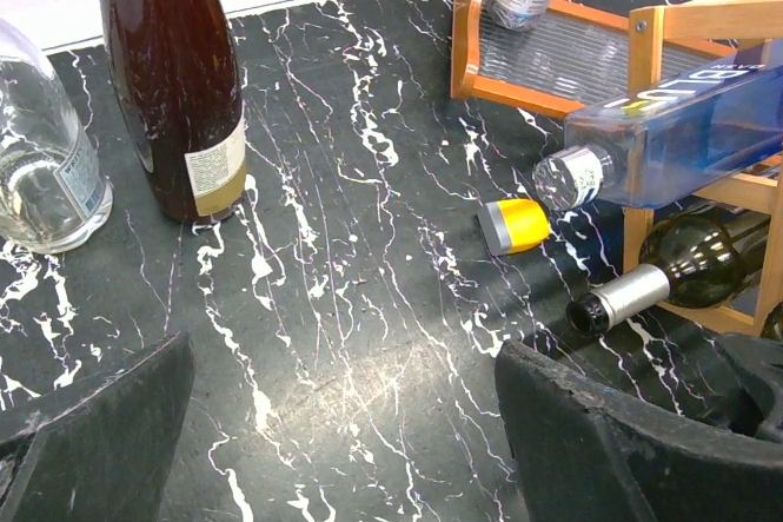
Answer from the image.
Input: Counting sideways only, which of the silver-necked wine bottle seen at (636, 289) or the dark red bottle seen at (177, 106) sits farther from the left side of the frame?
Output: The silver-necked wine bottle.
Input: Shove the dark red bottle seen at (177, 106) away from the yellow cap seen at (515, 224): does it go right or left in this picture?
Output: Left.
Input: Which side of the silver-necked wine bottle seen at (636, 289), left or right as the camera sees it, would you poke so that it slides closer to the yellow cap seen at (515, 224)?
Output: Right.
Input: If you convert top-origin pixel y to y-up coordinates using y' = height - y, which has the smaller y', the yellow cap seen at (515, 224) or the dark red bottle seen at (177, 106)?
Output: The yellow cap.
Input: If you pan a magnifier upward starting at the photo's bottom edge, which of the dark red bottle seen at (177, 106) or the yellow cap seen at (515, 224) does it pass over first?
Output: The yellow cap.
